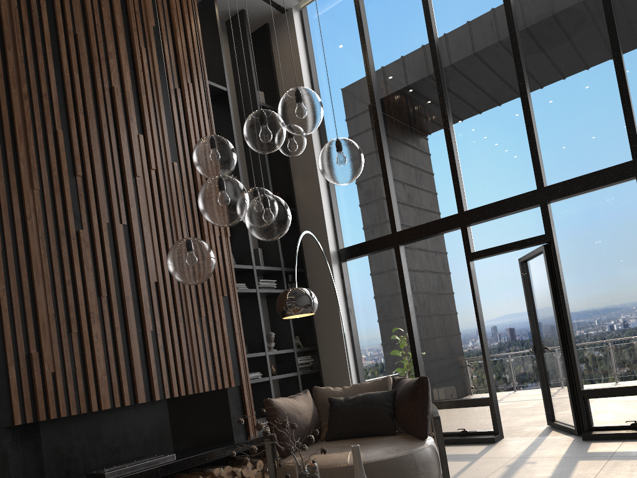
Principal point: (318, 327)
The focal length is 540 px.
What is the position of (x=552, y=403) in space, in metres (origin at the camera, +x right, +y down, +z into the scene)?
(2.64, 0.86, 6.15)

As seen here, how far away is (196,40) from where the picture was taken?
19.8 ft

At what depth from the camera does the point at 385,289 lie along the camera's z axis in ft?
22.2

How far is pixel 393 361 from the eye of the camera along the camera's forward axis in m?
6.74

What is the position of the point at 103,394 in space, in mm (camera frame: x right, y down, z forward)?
(-1771, 548, 4487)

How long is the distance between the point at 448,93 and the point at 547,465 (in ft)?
13.6

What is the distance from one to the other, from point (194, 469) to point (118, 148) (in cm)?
308

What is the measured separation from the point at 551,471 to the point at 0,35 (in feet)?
18.2

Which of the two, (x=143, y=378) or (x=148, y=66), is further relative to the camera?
(x=148, y=66)

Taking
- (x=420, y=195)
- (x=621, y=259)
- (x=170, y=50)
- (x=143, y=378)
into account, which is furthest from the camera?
(x=420, y=195)

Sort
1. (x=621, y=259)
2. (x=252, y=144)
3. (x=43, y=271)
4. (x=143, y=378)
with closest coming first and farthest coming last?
(x=252, y=144), (x=43, y=271), (x=143, y=378), (x=621, y=259)

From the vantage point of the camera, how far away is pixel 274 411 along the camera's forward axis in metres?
4.55

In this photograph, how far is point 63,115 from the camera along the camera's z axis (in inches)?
182

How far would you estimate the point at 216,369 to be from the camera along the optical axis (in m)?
5.48

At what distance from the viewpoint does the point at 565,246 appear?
5467 mm

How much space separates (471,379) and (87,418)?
13.1ft

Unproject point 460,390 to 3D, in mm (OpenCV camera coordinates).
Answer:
(1617, 718, 6222)

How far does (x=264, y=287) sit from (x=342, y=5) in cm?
378

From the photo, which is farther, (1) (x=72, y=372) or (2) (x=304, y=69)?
(2) (x=304, y=69)

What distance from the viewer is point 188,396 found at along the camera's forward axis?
5.55 m

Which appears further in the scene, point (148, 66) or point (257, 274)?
point (257, 274)

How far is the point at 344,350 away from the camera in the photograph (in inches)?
270

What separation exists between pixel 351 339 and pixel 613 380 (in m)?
3.00
